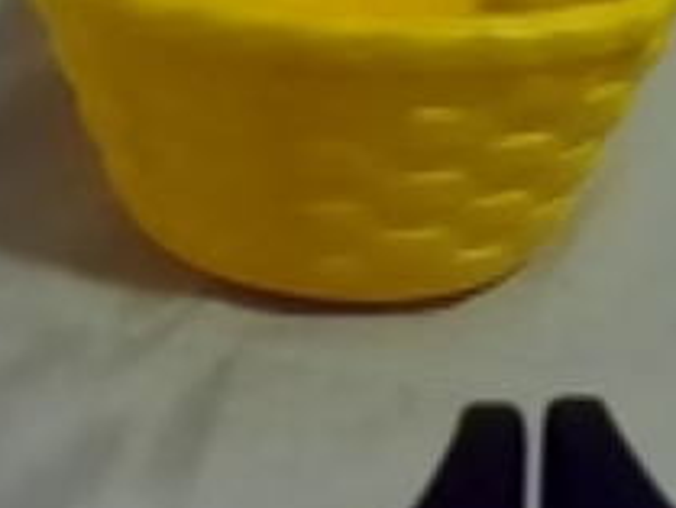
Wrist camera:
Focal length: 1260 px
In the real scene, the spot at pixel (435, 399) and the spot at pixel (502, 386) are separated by 2.2 cm, point to point.
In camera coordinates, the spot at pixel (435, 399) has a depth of 36.3 cm.
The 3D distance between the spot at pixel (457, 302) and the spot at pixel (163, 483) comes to 11.3 cm.
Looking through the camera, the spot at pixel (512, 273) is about 40.3 cm away.
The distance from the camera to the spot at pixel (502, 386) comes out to 36.8 cm.
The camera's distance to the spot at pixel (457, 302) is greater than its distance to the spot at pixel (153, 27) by 8.7 cm.
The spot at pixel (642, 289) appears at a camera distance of 40.0 cm.
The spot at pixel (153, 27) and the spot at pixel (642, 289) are 18.6 cm apart.
